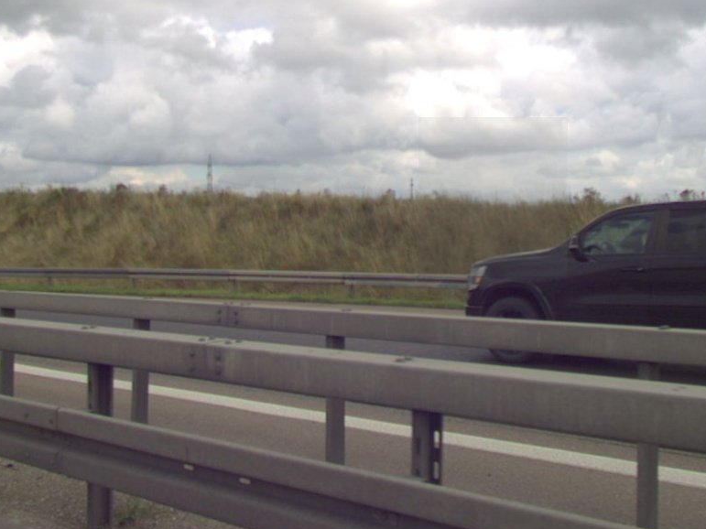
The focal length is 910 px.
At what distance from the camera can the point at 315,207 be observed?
143ft

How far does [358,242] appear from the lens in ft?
132

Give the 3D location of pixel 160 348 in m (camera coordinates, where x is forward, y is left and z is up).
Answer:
(13.23, 2.81, -1.18)

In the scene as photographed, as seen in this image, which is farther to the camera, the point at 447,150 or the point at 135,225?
the point at 135,225

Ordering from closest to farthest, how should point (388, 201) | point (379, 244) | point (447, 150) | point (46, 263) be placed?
point (447, 150)
point (379, 244)
point (388, 201)
point (46, 263)

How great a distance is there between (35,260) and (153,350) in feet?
130

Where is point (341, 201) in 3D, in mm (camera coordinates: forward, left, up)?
(42865, 610, 2878)

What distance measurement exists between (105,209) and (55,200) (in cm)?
427

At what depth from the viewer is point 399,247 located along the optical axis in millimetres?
38146

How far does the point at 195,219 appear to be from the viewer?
4707 centimetres

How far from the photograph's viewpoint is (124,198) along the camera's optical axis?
2139 inches

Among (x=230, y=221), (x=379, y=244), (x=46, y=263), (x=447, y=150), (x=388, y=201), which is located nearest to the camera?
(x=447, y=150)

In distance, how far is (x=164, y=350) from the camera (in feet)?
42.9

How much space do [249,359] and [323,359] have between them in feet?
3.18

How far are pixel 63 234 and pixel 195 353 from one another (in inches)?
1613

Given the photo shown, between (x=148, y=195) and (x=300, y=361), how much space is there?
4071cm

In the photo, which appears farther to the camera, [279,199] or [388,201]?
[279,199]

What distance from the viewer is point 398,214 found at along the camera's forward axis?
40653 mm

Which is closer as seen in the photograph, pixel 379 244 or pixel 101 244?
pixel 379 244

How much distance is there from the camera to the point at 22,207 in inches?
2230

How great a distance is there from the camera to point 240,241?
43479 millimetres

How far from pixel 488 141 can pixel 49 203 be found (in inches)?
1497

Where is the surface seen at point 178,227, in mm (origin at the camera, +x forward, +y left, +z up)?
(46950, 9101, 1853)
